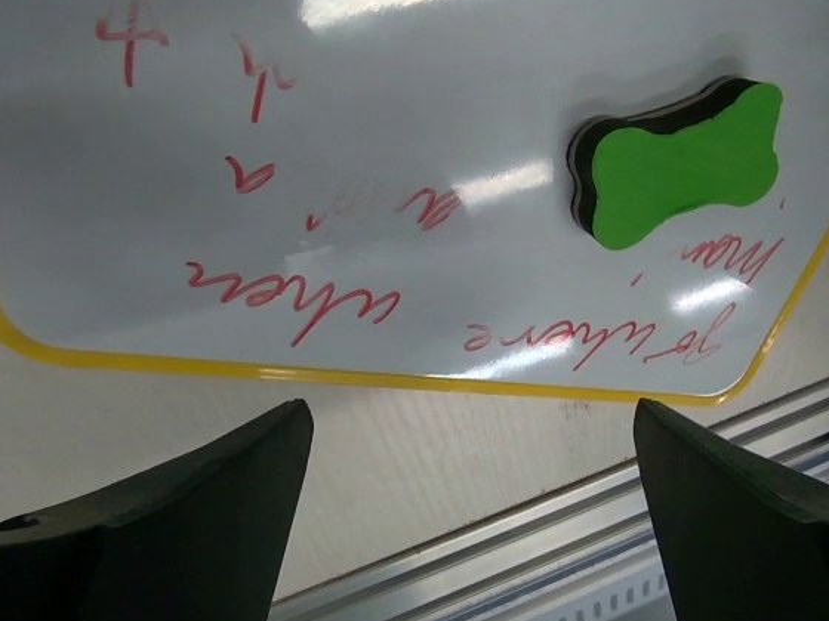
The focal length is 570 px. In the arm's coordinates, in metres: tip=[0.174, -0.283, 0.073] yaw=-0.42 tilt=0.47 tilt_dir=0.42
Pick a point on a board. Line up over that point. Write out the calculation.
Board: pixel (274, 179)
Spot straight below the gripper: (411, 316)
Offset right in the picture ≈ -0.037 m
Offset up in the picture ≈ 0.050 m
Picture right, in the arm's axes = (cos(yaw), sin(yaw)) = (cos(-0.42), sin(-0.42)) = (0.913, -0.408)
Picture up, in the arm's axes = (-sin(yaw), cos(yaw)) = (0.408, 0.913)
Move = offset right × picture right + offset up × picture up = -0.037 × (0.913, -0.408) + 0.050 × (0.408, 0.913) = (-0.013, 0.061) m
Target = tip + move = (0.174, -0.283) + (-0.013, 0.061) = (0.161, -0.222) m
Distance to move = √((-0.013)² + 0.061²) = 0.062 m
Lined up before the move (within 0.02 m)? 0.062 ≥ 0.02, so no
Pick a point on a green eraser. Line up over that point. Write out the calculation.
Green eraser: pixel (653, 166)
Spot straight below the gripper: (411, 316)
Offset right in the picture ≈ 0.079 m
Offset up in the picture ≈ 0.049 m
Picture right, in the arm's axes = (cos(yaw), sin(yaw)) = (cos(-0.42), sin(-0.42)) = (0.913, -0.408)
Picture up, in the arm's axes = (-sin(yaw), cos(yaw)) = (0.408, 0.913)
Move = offset right × picture right + offset up × picture up = 0.079 × (0.913, -0.408) + 0.049 × (0.408, 0.913) = (0.092, 0.013) m
Target = tip + move = (0.174, -0.283) + (0.092, 0.013) = (0.266, -0.270) m
Distance to move = √(0.092² + 0.013²) = 0.093 m
Lined up before the move (within 0.02 m)? 0.093 ≥ 0.02, so no
